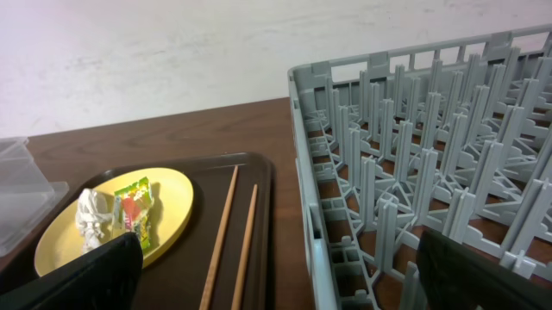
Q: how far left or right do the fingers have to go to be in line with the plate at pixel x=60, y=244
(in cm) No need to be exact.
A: 26 cm to the left
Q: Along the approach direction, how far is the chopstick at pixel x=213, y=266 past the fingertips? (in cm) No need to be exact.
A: 13 cm
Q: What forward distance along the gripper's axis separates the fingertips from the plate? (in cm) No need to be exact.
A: 19 cm
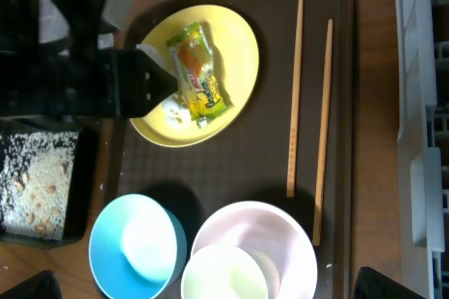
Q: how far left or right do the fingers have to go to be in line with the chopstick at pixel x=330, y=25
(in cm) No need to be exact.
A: 14 cm to the right
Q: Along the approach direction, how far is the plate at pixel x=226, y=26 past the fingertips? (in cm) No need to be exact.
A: 36 cm
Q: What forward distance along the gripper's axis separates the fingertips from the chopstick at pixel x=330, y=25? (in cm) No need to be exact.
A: 31 cm
